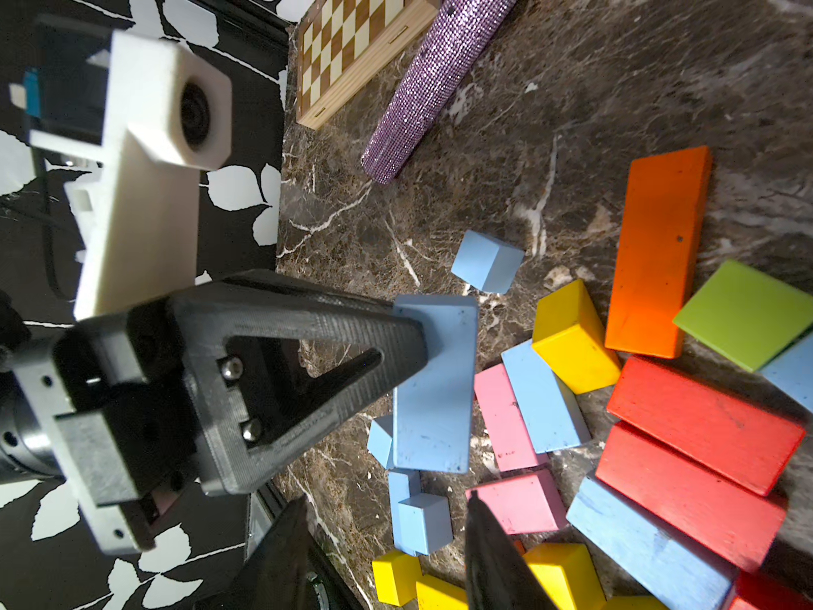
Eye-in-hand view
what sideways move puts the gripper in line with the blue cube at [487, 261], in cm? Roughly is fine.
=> 7 cm right
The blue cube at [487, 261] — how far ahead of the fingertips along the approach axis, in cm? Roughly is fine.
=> 15 cm
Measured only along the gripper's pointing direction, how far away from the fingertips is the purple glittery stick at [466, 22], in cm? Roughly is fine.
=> 23 cm
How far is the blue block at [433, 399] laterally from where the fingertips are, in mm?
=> 15 mm right
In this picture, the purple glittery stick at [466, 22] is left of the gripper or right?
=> right
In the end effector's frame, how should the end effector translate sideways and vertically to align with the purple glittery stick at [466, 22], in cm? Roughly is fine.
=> 5 cm right and 15 cm up
